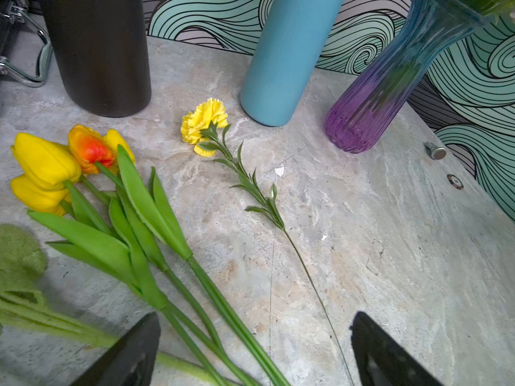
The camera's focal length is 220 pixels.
| gripper aim correction toward the yellow bloom at (49,165) | left 0.164m, up 0.031m |
| fingertip distance (the yellow tulip bud at (41,200)) | 0.212m |
| the purple vase at (442,22) along-axis offset from fingertips | 0.261m |
| the blue vase at (300,20) side relative to gripper (left/right) | right |
| lateral move to align with the purple vase at (442,22) | right 0.228m |
